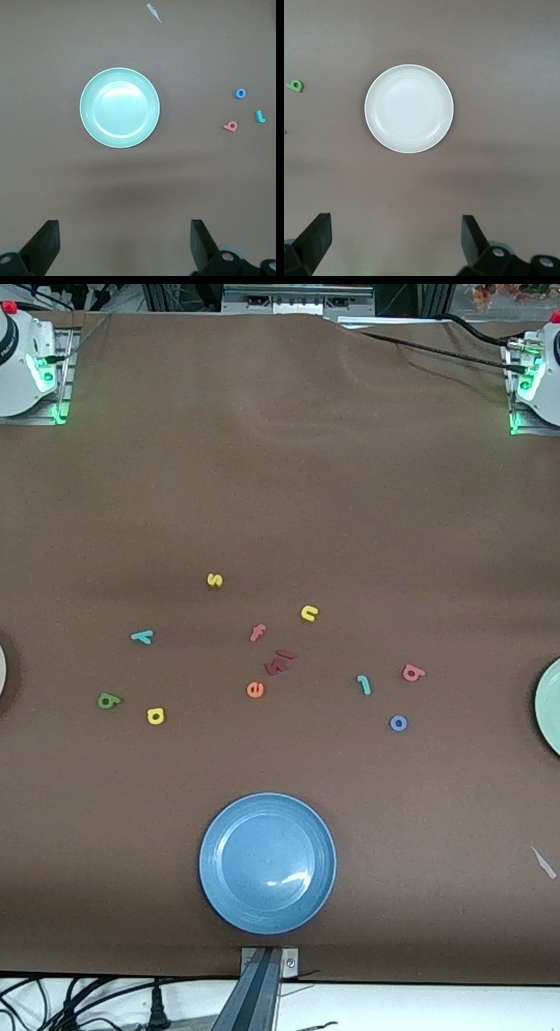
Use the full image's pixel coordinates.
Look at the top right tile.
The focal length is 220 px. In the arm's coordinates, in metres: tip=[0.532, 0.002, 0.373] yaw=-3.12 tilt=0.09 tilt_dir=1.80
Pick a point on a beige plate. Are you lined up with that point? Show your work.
Beige plate: at (408, 108)
Spot straight below the gripper: (403, 132)
Gap right in the picture ≈ 0.012 m
Gap up in the picture ≈ 0.055 m
Picture right, in the arm's axes = (cos(yaw), sin(yaw)) = (cos(-3.12), sin(-3.12)) = (-1.000, -0.022)
Picture up, in the arm's axes = (-sin(yaw), cos(yaw)) = (0.022, -1.000)
Move = gap right × picture right + gap up × picture up = 0.012 × (-1.000, -0.022) + 0.055 × (0.022, -1.000) = (-0.011, -0.055) m
New position = tip + move = (0.532, 0.002) + (-0.011, -0.055) = (0.521, -0.053) m
Distance to move = √((-0.011)² + (-0.055)²) = 0.056 m
Lined up (within 0.02 m)? 0.056 ≥ 0.02, so no
